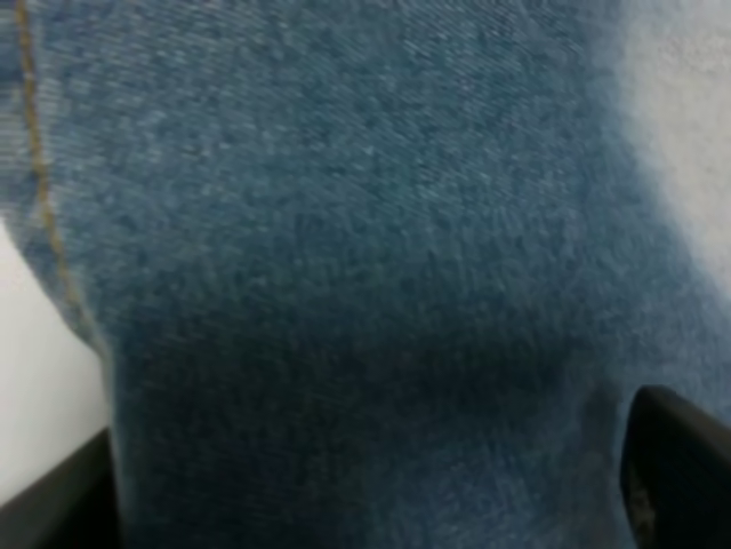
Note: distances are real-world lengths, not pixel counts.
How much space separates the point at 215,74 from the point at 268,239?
23 mm

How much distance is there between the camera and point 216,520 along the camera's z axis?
3.40 inches

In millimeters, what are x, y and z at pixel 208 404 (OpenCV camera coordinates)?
(-19, 17, 87)

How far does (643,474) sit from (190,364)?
65 mm

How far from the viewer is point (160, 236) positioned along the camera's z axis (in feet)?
0.284

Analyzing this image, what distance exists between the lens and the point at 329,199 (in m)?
0.094

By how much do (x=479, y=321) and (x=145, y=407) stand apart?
1.84 inches

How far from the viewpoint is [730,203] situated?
0.127m

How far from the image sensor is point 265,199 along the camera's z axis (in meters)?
0.091

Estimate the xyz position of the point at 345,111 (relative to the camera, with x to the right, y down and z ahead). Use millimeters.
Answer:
(-3, -22, 97)

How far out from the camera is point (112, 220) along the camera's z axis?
0.282 feet

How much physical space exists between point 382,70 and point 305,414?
0.050m

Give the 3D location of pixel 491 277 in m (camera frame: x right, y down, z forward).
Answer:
(0.019, 0.001, 0.102)

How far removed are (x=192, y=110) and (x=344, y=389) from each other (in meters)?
0.042

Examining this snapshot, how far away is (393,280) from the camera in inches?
3.79

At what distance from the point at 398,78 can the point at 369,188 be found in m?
0.017

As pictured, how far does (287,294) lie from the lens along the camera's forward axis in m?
0.091

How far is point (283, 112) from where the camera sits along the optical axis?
0.309 ft
